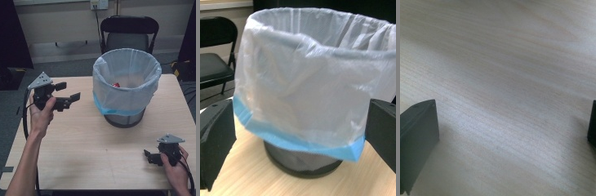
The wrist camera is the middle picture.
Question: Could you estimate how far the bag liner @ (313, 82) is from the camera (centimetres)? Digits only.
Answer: 18.7

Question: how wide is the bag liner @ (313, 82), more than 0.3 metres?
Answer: no

